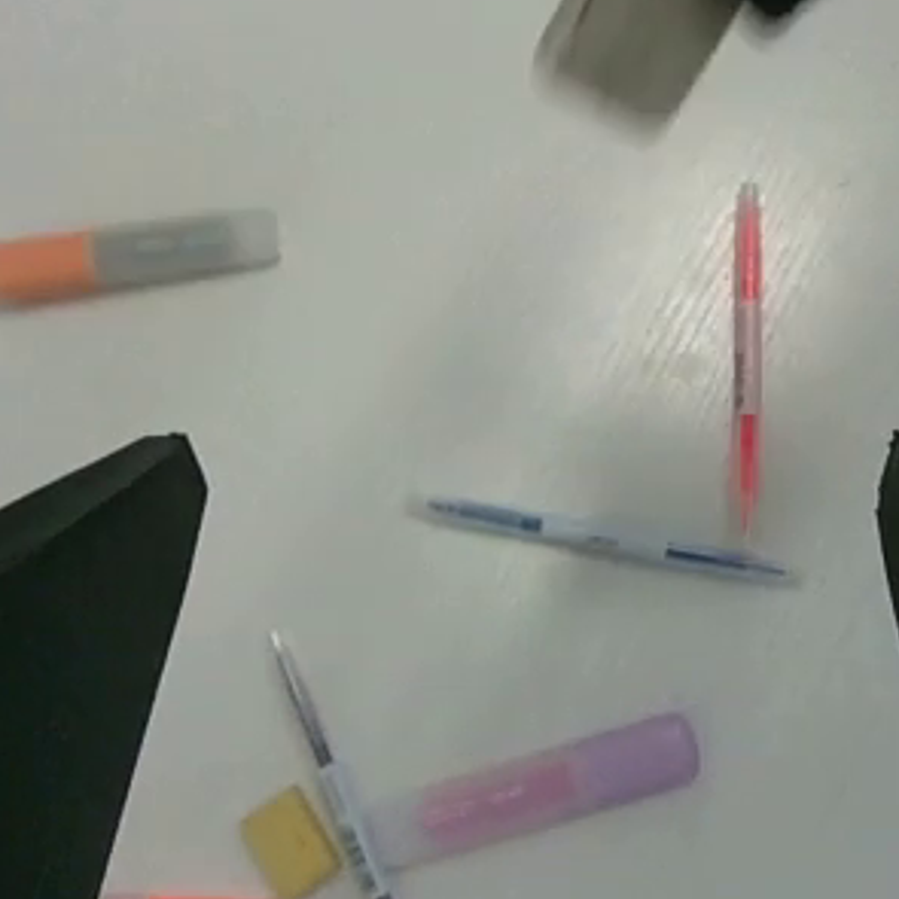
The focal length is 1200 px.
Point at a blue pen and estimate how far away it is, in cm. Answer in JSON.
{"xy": [565, 531], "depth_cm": 45.9}
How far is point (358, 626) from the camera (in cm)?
45.0
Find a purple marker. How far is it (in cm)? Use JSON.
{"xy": [620, 766], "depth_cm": 42.8}
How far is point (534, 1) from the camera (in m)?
0.541
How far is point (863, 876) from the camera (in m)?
0.423
